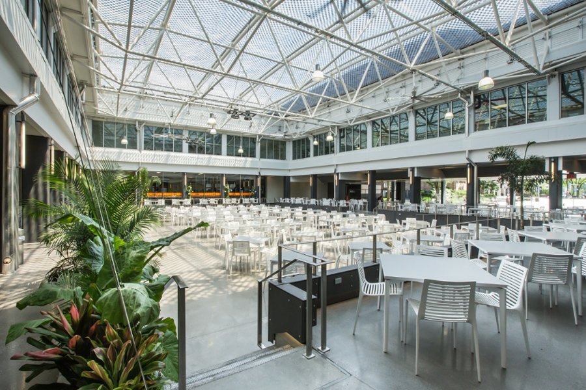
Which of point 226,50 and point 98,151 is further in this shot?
point 98,151

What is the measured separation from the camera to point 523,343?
2.96 meters

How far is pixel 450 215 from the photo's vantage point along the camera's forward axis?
1224 cm

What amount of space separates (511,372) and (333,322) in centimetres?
166

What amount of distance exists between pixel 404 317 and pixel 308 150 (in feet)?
77.2

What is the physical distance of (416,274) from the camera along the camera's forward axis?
294 cm

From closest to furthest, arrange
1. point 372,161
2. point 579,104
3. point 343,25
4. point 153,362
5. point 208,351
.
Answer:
1. point 153,362
2. point 208,351
3. point 343,25
4. point 579,104
5. point 372,161

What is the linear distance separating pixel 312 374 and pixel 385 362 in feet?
2.29

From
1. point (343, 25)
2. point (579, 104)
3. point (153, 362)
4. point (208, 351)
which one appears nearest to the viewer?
point (153, 362)

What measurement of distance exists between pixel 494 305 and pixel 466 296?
576 millimetres

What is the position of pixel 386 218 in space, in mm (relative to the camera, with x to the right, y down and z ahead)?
(4590, 1168, 14883)

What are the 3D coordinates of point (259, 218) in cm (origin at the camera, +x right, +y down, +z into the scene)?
(-125, 86, 1134)

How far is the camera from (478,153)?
14.2m

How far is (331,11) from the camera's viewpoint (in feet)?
32.7

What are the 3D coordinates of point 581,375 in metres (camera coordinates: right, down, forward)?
(2.34, 1.47, 2.46)

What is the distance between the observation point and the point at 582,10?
9172 millimetres

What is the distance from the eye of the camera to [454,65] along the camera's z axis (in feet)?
47.9

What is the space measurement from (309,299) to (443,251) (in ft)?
9.07

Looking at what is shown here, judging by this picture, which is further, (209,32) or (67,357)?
(209,32)

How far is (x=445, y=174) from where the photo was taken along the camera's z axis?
19844 mm

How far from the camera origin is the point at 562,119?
11.6 m

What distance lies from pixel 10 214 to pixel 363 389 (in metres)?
6.09

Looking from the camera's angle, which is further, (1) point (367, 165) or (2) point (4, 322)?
(1) point (367, 165)
